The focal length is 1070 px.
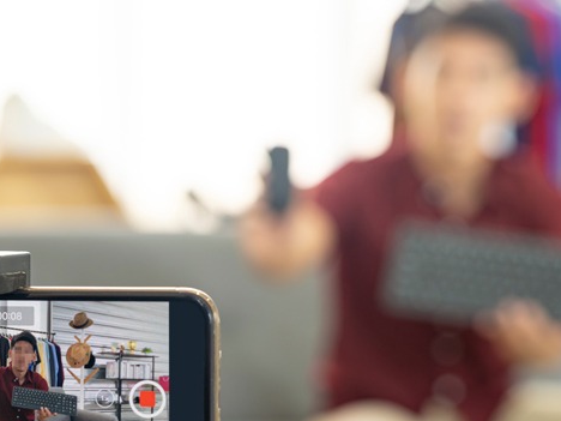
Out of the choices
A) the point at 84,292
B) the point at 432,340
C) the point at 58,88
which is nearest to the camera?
the point at 84,292

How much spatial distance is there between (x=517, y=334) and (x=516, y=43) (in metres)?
0.44

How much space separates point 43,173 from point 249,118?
21.6 inches

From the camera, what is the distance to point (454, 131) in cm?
148

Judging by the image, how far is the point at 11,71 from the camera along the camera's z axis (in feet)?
6.36

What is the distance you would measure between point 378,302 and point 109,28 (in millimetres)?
848

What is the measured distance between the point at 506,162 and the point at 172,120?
764 mm

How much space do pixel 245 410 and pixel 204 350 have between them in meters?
1.28

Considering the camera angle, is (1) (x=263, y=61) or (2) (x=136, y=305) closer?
(2) (x=136, y=305)

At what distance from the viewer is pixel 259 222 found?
1.35 metres

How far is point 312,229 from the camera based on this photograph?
1.42 metres

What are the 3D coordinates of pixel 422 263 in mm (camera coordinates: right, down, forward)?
(178, 66, 1347)

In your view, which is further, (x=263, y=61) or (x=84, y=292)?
(x=263, y=61)

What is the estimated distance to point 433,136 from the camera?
59.3 inches

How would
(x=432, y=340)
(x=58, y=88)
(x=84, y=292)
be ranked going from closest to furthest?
(x=84, y=292) < (x=432, y=340) < (x=58, y=88)

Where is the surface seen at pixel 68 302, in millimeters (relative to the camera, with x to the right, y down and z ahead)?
(-50, 22, 252)

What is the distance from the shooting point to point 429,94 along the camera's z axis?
1504 millimetres

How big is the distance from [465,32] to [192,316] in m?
1.28

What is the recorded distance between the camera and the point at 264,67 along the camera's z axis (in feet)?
7.14

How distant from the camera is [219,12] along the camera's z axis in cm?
212

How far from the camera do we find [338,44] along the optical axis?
2243mm

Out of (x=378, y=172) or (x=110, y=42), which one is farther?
(x=110, y=42)

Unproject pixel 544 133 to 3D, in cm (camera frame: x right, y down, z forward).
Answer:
(48, -14, 198)
